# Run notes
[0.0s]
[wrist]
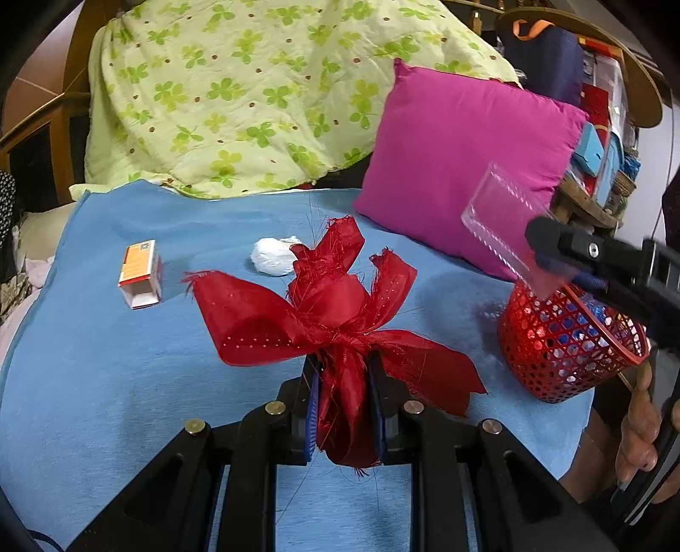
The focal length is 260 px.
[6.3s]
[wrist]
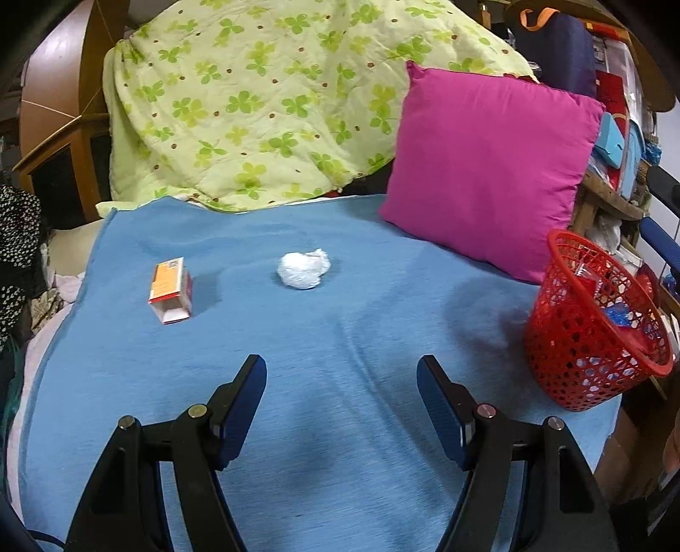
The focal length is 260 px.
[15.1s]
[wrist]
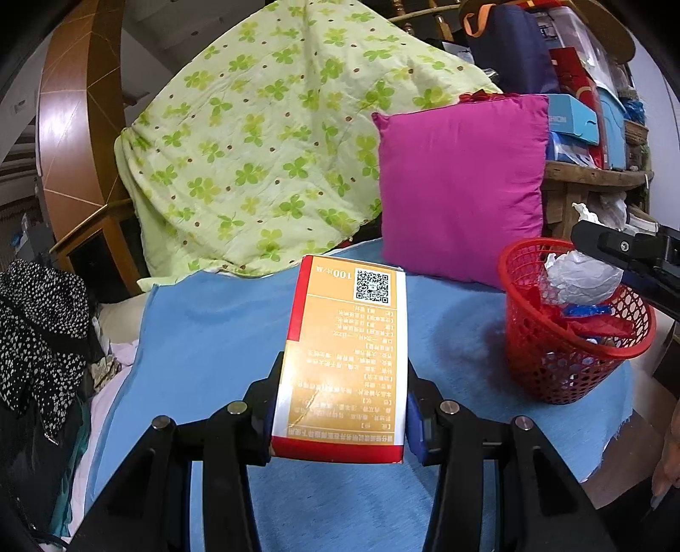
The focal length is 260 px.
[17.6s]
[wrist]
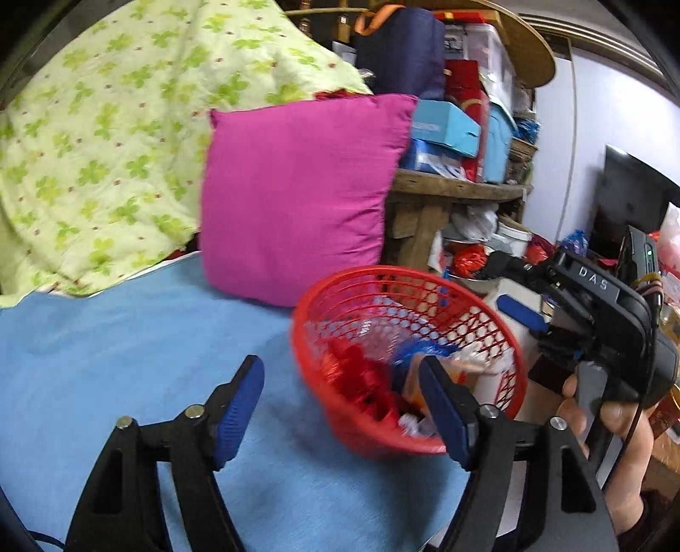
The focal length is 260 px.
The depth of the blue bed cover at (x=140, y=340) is 35.9 cm.
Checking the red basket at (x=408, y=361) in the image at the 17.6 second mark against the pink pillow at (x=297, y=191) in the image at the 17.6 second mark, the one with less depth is the red basket.
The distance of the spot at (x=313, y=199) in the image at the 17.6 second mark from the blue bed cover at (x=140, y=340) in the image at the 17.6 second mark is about 38.1 cm.
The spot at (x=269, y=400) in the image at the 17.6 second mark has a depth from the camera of 30.6 cm.
